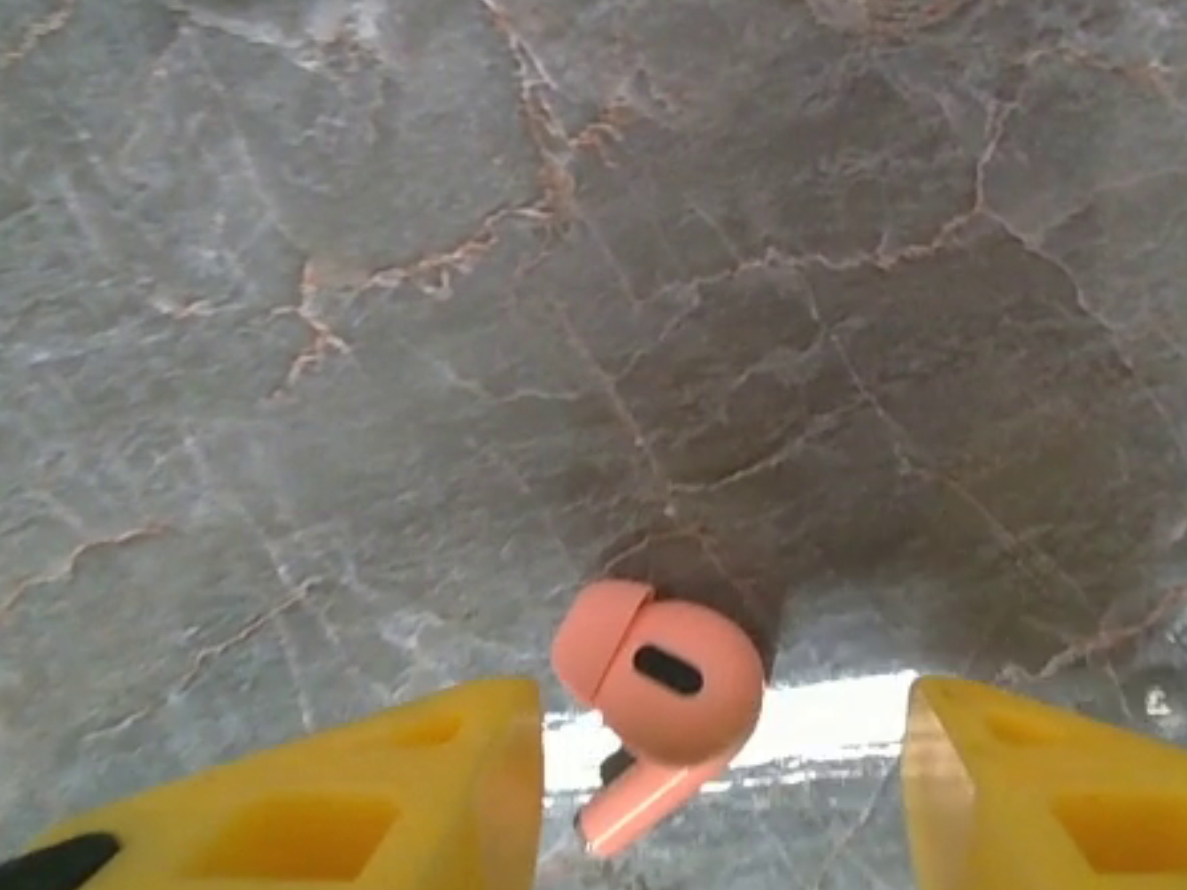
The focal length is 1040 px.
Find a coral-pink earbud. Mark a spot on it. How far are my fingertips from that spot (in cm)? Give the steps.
Where the fingertips would meet: pixel (723, 722), depth: about 9.3 cm
Coral-pink earbud: pixel (670, 673), depth: about 9.7 cm
Forward = object depth - fingertip depth = 9.7 - 9.3 = 0.4 cm
Right of the fingertips: about -0.5 cm
Down from the fingertips: about -0.3 cm
Distance = sqrt(forward^2 + right^2 + down^2) = sqrt(0.4^2 + (-0.5)^2 + (-0.3)^2) = 0.7 cm
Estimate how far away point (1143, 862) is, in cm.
7.2
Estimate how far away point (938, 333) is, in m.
0.10
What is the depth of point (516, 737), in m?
0.08
